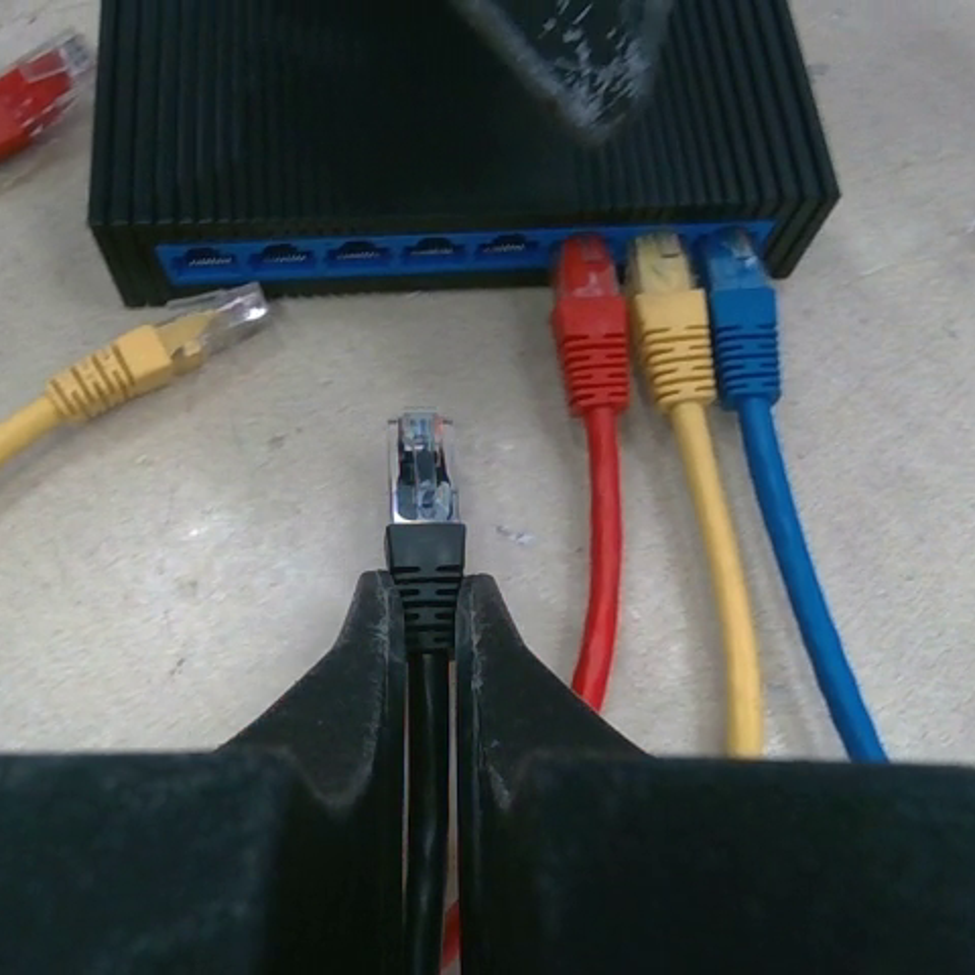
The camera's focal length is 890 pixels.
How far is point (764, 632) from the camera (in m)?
0.17
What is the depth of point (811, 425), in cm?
17.9
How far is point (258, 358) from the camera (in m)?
0.18
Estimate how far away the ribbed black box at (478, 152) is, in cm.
16.7
